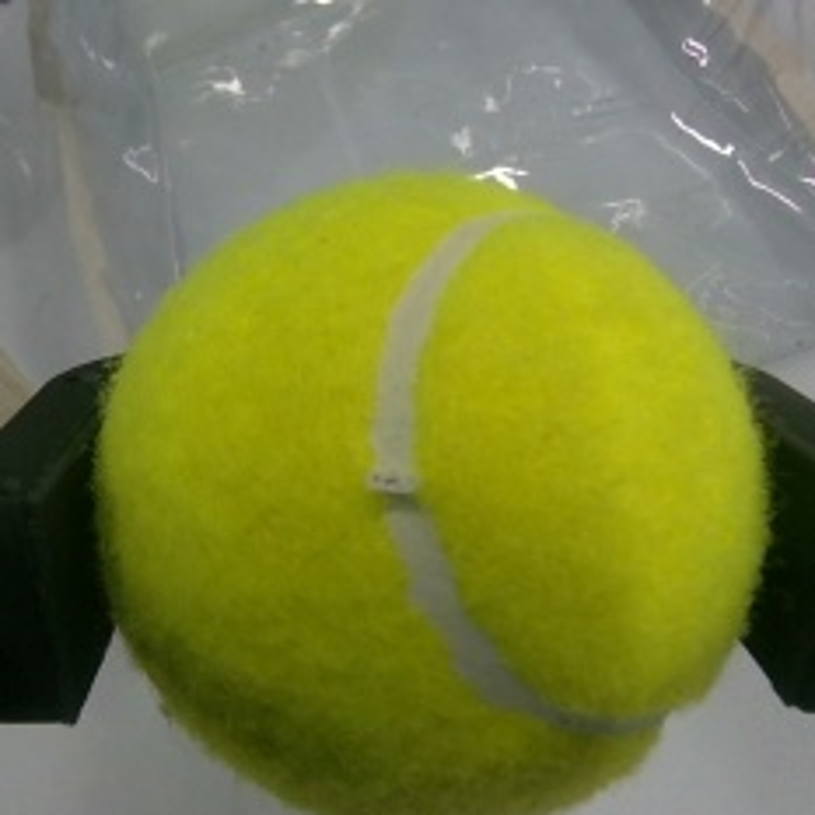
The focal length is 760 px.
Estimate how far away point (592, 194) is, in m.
0.261
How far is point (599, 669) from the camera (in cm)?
6.1
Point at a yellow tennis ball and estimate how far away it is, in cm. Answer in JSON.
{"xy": [431, 501], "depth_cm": 6.2}
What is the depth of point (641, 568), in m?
0.062
